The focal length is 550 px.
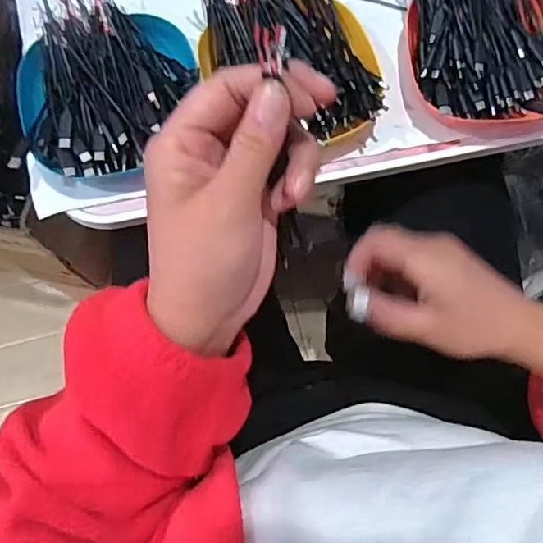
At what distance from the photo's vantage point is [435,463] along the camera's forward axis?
294 millimetres

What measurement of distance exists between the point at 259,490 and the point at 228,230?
5.35 inches

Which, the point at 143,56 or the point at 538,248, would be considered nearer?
the point at 143,56

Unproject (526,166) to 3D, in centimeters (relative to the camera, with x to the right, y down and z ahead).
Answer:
(32.7, -13.4, 69.4)

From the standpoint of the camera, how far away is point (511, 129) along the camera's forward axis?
0.45 meters

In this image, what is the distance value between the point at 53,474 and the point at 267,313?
0.29 meters

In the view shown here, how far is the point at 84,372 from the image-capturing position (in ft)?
0.81

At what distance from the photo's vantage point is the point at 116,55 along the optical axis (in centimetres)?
44.0

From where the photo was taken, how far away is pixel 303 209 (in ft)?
2.85

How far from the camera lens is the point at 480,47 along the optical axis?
424 millimetres

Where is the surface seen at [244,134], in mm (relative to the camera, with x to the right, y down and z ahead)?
(-11, -60, 244)

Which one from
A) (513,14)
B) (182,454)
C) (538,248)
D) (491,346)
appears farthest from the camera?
(538,248)

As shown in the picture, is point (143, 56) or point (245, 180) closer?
point (245, 180)

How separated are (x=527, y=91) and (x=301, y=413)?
0.34 metres

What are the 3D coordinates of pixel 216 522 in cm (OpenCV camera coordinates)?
(-2.5, 11.9, 26.3)

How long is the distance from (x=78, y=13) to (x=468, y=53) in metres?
0.31

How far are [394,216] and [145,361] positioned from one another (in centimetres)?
33.9

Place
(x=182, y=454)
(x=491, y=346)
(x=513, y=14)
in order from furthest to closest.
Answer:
(x=513, y=14)
(x=491, y=346)
(x=182, y=454)

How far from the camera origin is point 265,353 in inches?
20.38

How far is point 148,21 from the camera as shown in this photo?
1.485 ft

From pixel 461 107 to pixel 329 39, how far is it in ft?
0.39

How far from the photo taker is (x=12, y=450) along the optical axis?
0.944 ft

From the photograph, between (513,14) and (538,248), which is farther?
(538,248)
